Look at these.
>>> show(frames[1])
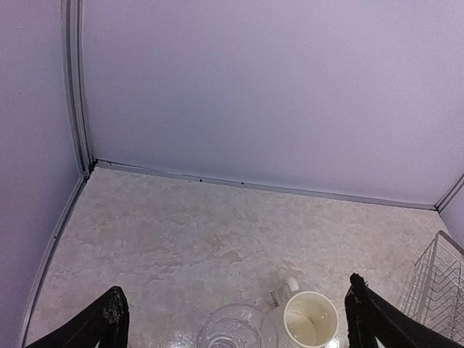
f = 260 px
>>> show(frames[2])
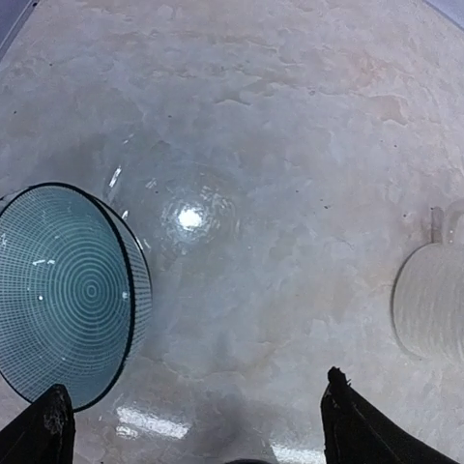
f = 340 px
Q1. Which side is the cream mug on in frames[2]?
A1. right

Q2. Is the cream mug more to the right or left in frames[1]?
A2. right

